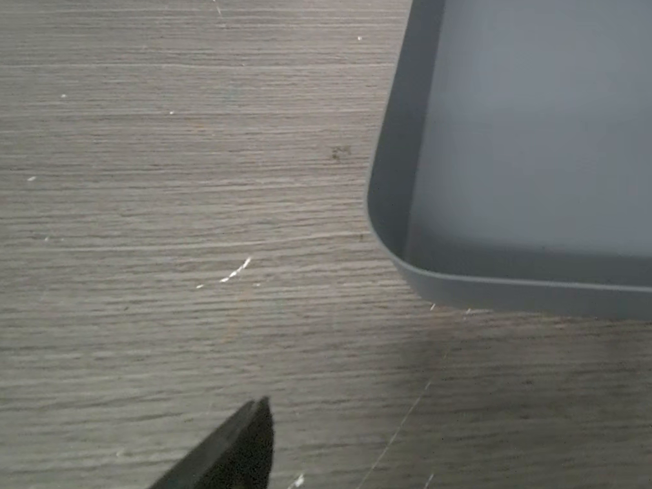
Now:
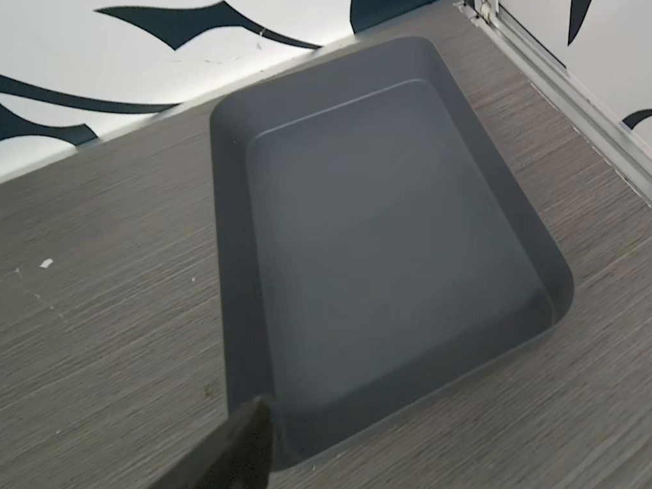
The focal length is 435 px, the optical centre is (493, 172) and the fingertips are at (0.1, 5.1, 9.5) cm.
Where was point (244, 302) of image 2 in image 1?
[413, 91]
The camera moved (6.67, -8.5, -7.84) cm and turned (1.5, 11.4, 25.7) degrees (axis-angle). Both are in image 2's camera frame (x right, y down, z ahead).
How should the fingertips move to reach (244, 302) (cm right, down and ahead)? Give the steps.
In image 1: (413, 91)
Lens distortion: small, but non-square pixels can throw off triangulation
Depth by eye ≈ 27.7 cm
Right of the camera ≈ -15.8 cm
Down from the camera ≈ 7.7 cm
From the fingertips = (right, down, depth) − fingertips = (-15.8, 7.7, 27.7) − (0.1, 5.1, 9.5) = (-15.9, 2.6, 18.2) cm
Would the fingertips close on that exact spot? no
